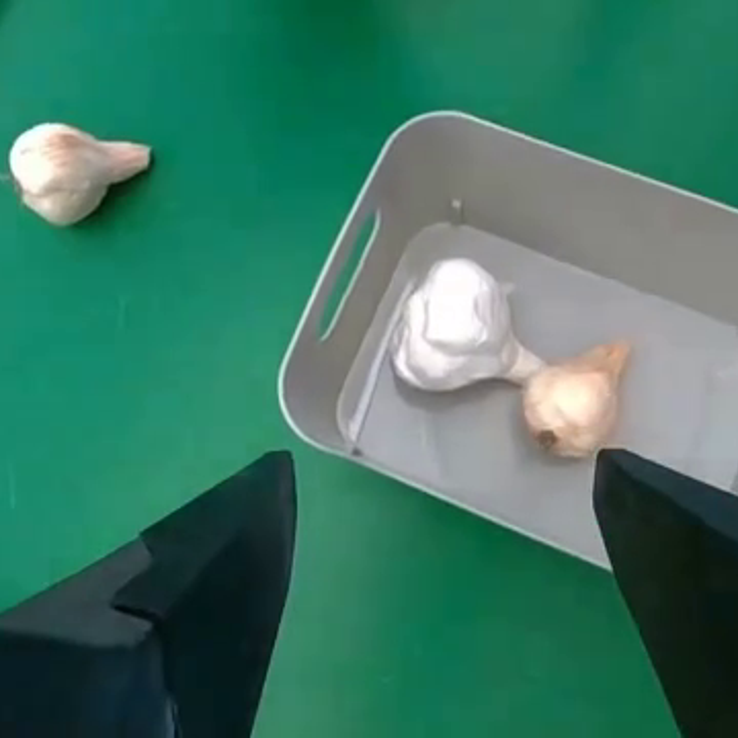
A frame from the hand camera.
Is the off-white garlic bulb at [570, 390] located left or right of the gripper in the camera view?
Right.
Tell me: right or left, which direction moves the gripper toward the off-white garlic-like bulb at [64, 165]?
Left.
The direction from the off-white garlic bulb at [570, 390] to the off-white garlic-like bulb at [64, 165] in the image: down or up?
Up.
